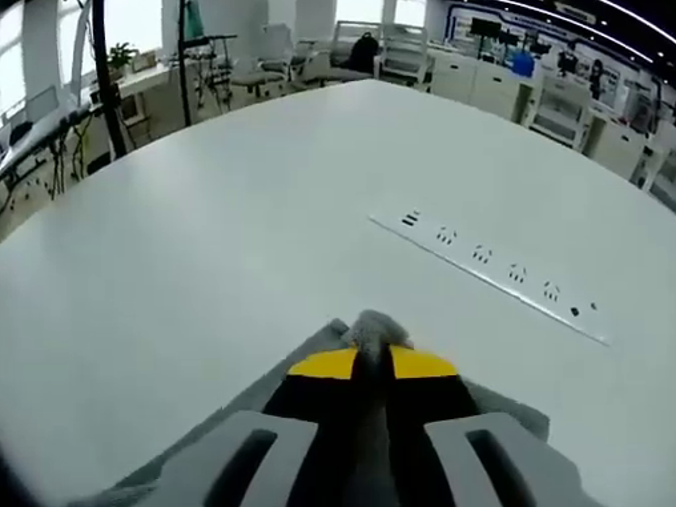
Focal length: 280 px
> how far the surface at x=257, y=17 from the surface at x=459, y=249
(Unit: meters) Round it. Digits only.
4.96
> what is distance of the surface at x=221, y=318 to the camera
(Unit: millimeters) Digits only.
202
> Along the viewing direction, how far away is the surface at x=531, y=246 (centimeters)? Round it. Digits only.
26
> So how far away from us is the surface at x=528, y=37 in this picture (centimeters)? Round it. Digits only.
316
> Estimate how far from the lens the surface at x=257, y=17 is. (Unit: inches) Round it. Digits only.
126
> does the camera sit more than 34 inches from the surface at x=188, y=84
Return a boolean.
true
